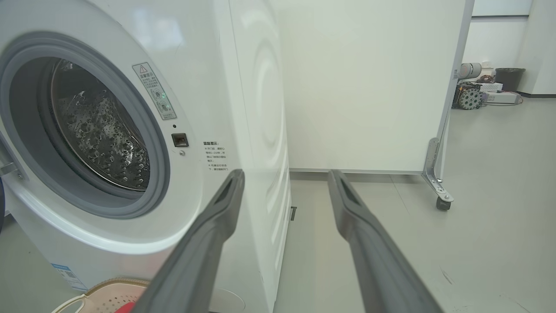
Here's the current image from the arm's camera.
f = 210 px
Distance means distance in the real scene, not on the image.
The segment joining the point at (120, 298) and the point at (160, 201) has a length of 0.332 m.
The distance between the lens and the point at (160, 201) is 0.402 m.
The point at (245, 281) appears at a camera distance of 0.453 m.
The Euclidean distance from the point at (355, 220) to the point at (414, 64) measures 0.932 m.
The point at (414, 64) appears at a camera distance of 0.763 m.
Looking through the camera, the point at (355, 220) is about 0.081 m away.
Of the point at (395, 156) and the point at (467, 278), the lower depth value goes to the point at (467, 278).
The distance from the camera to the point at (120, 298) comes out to 0.514 m.
